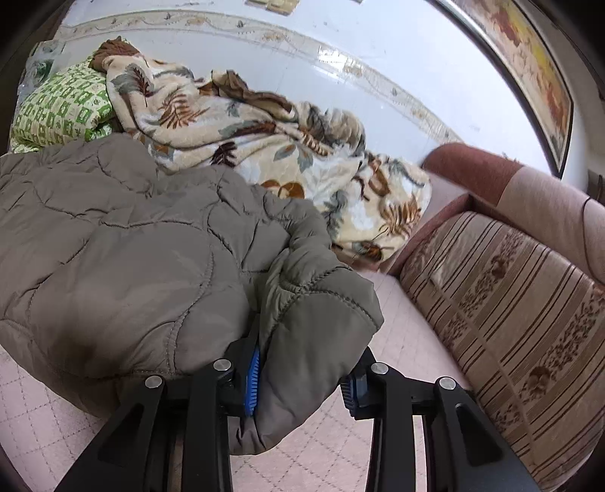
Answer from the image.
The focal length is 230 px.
Q: For this image, determine the depth of point (318, 152). Give it in cm.
A: roughly 56.7 cm
Q: Tell me how far into the scene point (399, 391) sits, measured from the camera. Give it in cm.
A: roughly 6.1 cm
Q: Which is closer: point (339, 421), point (349, 248)?
A: point (339, 421)
Q: How far from the camera would you say point (362, 212) is (cm)?
A: roughly 54.0 cm
